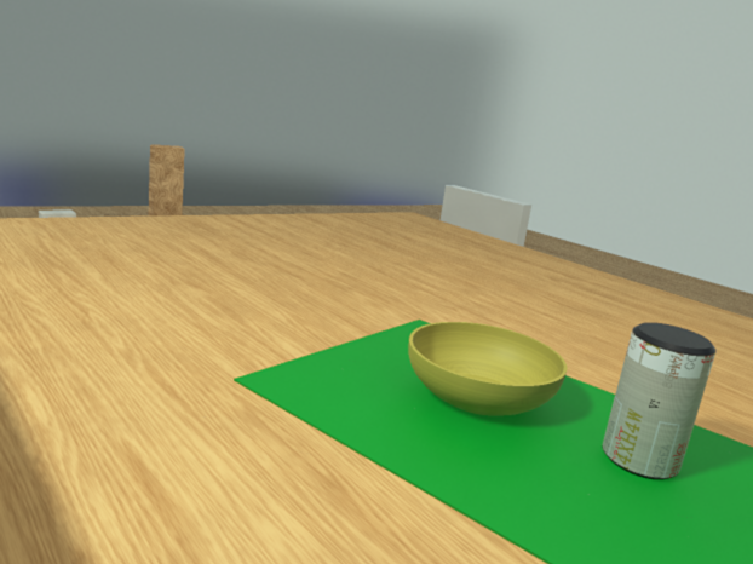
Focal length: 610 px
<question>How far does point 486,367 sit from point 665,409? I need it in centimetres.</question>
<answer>around 22 cm</answer>
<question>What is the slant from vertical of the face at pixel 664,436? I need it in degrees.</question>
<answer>around 0°</answer>
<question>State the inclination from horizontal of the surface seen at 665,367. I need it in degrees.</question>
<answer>around 90°</answer>
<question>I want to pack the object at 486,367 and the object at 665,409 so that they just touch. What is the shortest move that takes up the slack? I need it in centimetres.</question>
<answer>around 5 cm</answer>
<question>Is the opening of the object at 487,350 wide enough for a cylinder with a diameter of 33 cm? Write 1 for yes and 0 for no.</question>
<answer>0</answer>
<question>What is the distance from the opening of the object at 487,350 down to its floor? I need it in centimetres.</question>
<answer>around 5 cm</answer>
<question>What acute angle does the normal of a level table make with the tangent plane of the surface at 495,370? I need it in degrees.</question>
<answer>around 54°</answer>
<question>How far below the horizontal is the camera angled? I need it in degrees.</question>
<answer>around 16°</answer>
